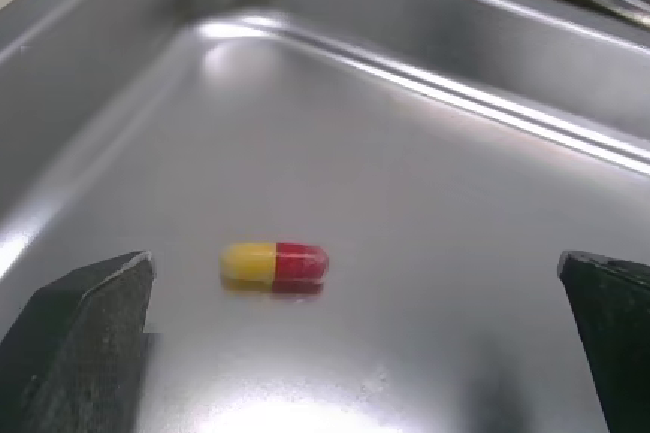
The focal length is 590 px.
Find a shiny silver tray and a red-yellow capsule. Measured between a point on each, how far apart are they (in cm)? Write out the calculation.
Shiny silver tray: at (223, 79), depth ≈ 15.8 cm
Red-yellow capsule: at (269, 265), depth ≈ 11.4 cm
Difference across the image ≈ 4.8 cm
Depth difference = 15.8 - 11.4 = 4.4 cm
Total distance = √(difference across the image² + depth difference²) = √(4.8² + 4.4²) = 6.5 cm
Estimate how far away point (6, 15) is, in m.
0.124
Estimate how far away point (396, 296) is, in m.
0.120
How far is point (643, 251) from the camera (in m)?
0.138
